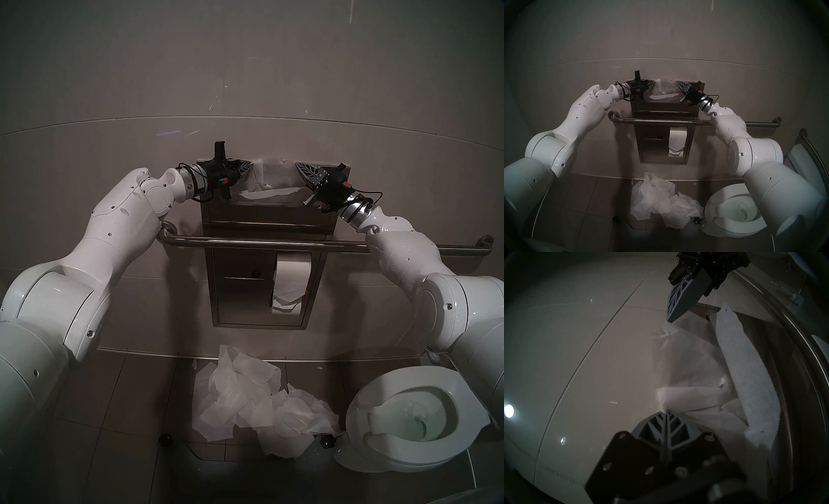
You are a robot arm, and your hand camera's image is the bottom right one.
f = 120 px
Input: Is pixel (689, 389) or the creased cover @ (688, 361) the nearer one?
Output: pixel (689, 389)
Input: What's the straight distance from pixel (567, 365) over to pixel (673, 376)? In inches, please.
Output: 5.6
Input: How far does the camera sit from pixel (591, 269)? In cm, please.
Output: 45.2
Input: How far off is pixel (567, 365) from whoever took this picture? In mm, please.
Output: 150
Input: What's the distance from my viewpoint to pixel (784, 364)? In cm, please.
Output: 20.2
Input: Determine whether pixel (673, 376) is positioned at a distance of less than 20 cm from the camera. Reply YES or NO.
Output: YES
